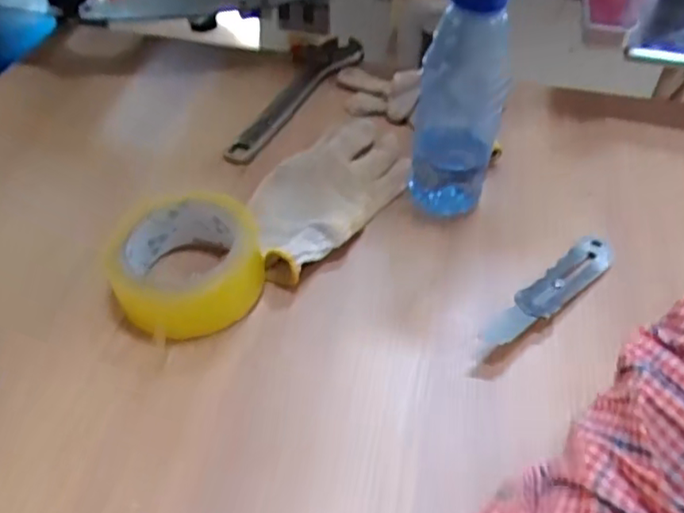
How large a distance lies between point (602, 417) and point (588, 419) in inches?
0.42

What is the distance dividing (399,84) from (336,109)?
0.221 ft

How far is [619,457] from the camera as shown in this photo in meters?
0.284

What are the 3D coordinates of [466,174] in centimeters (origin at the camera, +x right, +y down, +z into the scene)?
(10.2, -6.6, 51.2)

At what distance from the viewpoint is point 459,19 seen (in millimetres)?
438

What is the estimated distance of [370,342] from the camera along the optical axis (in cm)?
46.6

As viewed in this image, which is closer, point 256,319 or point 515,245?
point 256,319

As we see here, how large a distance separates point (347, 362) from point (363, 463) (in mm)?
72

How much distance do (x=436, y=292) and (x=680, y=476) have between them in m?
0.250

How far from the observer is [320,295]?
1.575ft

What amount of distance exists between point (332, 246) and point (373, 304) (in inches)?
2.16

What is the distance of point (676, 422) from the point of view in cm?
28.1

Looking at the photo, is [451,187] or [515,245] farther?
[515,245]

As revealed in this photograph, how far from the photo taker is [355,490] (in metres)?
0.402

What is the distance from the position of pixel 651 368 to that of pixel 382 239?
0.254 metres

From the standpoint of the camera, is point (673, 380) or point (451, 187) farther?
point (451, 187)

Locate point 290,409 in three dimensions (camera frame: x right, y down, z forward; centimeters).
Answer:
(-3.4, 10.3, 42.6)

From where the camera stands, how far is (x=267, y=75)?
68.9cm

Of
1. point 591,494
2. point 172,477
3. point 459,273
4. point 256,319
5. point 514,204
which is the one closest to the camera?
point 591,494

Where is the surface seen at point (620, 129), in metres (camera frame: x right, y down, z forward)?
(0.278, -0.127, 0.627)

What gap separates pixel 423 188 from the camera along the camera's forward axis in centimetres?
53.3

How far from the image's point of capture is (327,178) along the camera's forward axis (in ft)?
1.736

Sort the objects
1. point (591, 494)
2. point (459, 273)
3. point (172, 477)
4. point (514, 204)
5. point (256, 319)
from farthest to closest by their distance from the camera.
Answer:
1. point (514, 204)
2. point (459, 273)
3. point (256, 319)
4. point (172, 477)
5. point (591, 494)
